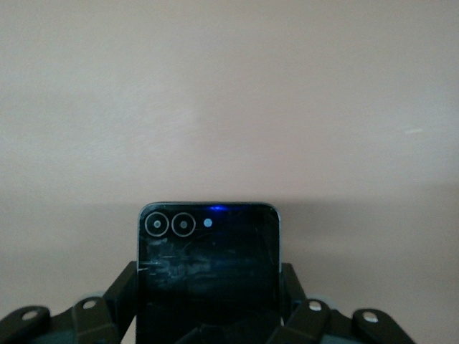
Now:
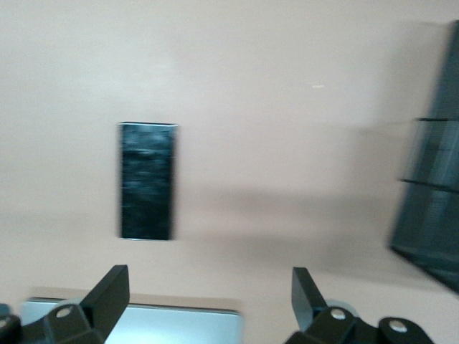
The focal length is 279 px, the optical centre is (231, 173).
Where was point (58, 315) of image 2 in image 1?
on the gripper
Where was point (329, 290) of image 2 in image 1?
out of view
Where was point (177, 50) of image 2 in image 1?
[203, 95]
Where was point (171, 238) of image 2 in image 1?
out of view
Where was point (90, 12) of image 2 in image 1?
[70, 51]
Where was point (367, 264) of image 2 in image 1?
out of view
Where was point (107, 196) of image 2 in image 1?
hidden
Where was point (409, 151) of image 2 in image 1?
out of view
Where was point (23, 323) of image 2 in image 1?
on the gripper
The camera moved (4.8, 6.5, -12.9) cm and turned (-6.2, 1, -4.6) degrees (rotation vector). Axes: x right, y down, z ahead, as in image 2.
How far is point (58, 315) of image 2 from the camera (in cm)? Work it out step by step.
In image 1: it moves with the camera, so can't triangulate
Depth ≈ 10.3 cm
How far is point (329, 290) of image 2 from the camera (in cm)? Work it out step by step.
In image 1: out of view, so can't triangulate
Depth ≈ 41.2 cm
